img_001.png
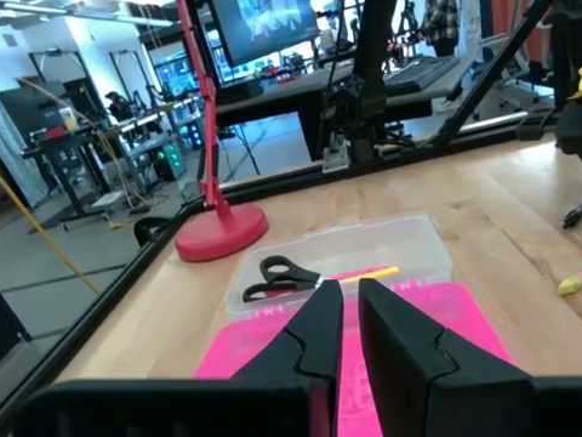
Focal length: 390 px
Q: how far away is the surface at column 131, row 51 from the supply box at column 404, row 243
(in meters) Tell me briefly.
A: Best guess: 5.63 metres.
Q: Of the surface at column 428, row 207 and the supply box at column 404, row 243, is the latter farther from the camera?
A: No
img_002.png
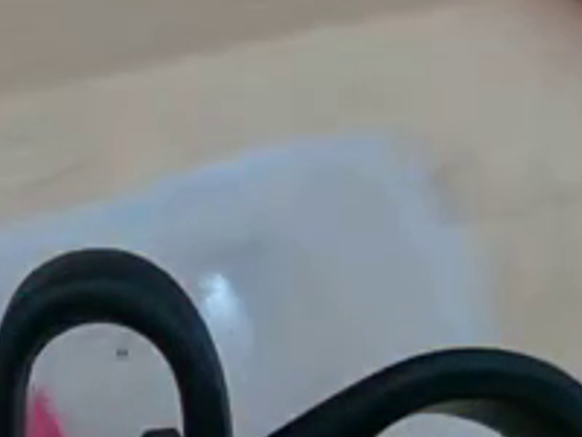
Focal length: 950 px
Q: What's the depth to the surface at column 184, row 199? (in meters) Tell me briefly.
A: About 0.18 metres from the camera.
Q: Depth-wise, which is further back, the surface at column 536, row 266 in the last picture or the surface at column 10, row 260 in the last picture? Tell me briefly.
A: The surface at column 536, row 266 in the last picture is farther.
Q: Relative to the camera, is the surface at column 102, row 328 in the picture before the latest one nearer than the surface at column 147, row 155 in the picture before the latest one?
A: Yes
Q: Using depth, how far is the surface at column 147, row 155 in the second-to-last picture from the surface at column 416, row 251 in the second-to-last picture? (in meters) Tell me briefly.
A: About 4.99 metres, straight-line.
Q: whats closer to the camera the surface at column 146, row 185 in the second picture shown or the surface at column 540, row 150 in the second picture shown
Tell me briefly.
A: The surface at column 146, row 185 in the second picture shown is nearer the lens.
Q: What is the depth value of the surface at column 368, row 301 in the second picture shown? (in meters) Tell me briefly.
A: About 0.19 metres.
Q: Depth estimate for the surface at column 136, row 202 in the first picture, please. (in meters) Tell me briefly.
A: It's about 4.47 metres away.
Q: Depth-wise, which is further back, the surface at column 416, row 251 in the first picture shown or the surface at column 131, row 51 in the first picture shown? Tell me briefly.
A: I'd go with the surface at column 131, row 51 in the first picture shown.
